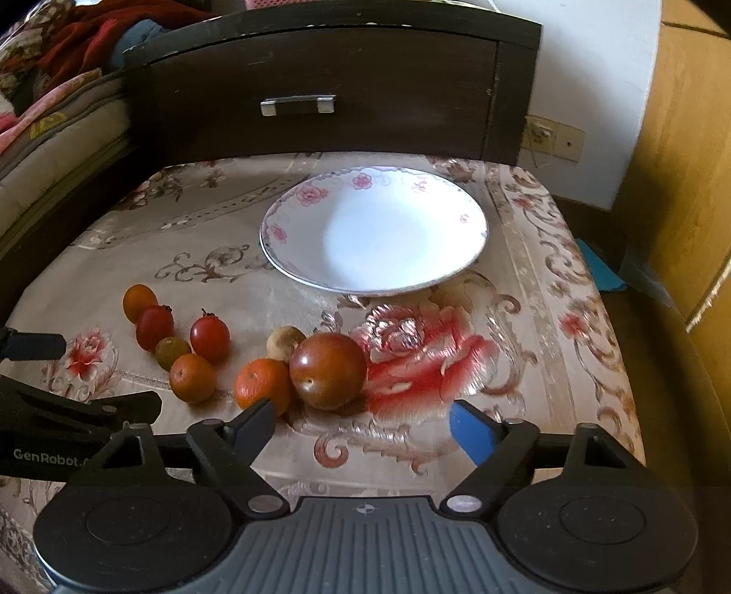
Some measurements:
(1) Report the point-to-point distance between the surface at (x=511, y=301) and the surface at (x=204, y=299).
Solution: about 244 mm
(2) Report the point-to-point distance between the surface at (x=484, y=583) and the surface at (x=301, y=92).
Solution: about 447 mm
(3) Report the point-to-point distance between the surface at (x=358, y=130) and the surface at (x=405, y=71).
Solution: about 97 mm
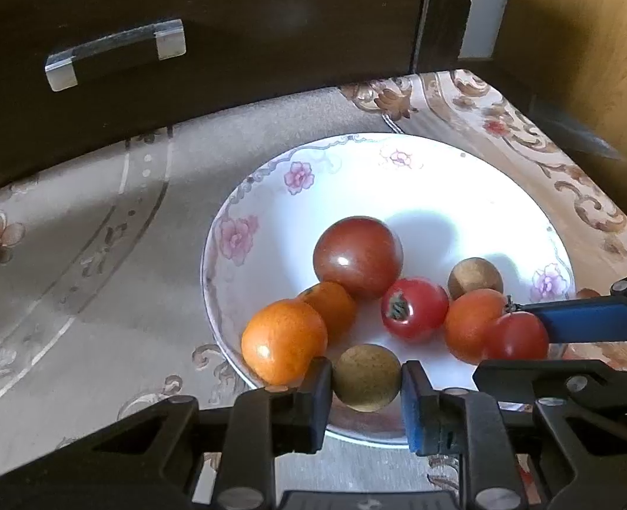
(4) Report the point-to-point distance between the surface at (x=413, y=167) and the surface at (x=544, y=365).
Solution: about 161 mm
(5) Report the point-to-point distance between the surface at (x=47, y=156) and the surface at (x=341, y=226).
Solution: about 223 mm
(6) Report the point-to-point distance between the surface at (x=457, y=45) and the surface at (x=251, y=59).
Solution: about 180 mm
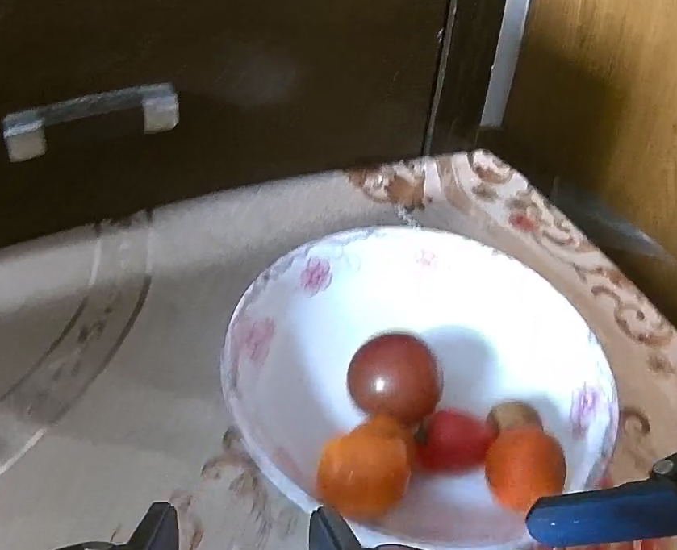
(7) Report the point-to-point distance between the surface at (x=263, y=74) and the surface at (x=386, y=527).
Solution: about 252 mm
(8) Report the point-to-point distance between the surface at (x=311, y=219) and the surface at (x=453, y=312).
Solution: about 108 mm
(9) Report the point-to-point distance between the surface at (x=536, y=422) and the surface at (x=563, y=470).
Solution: about 29 mm
